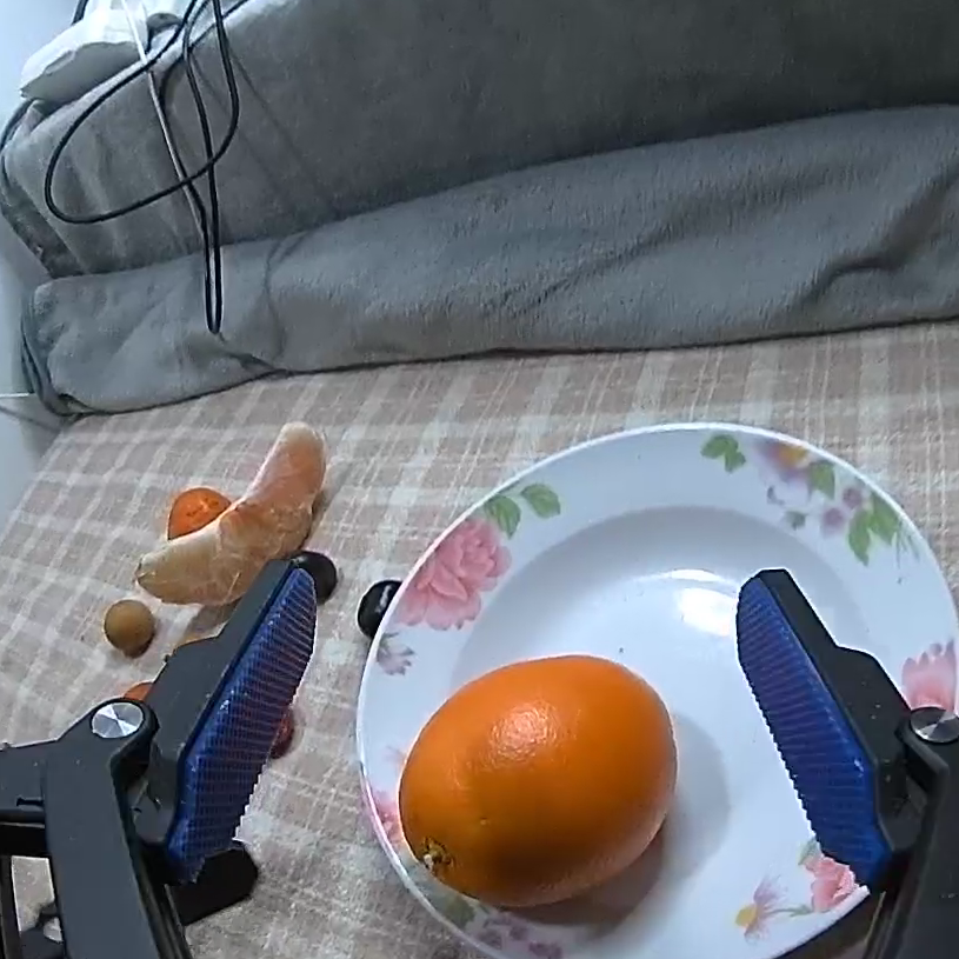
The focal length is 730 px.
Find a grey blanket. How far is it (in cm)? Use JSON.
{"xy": [917, 211], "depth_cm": 25.7}
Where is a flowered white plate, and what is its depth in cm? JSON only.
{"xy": [623, 546], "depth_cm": 24.3}
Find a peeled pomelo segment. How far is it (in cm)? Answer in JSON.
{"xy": [205, 567], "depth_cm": 28.9}
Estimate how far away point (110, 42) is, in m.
0.380
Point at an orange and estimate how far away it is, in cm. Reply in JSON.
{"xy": [538, 779], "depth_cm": 14.1}
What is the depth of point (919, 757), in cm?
6.3
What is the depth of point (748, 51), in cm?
27.1
